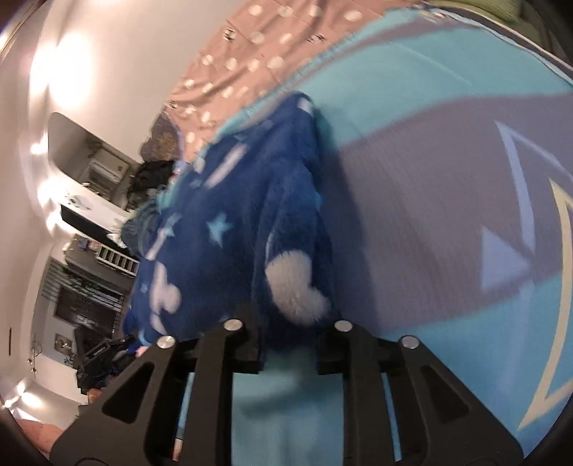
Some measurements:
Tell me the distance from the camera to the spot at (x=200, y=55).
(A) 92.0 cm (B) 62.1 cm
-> (A)
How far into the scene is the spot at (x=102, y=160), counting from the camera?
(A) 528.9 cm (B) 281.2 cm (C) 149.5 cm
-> (B)
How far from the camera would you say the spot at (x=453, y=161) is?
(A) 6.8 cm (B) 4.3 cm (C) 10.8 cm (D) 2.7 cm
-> (C)
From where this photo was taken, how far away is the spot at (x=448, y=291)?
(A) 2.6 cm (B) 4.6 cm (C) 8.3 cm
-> (C)
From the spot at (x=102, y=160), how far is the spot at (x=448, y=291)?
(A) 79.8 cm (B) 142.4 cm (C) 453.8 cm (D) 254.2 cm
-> (C)
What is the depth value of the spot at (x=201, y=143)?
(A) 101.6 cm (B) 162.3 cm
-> (A)
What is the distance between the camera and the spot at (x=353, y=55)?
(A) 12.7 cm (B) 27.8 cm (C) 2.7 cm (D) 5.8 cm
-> (B)
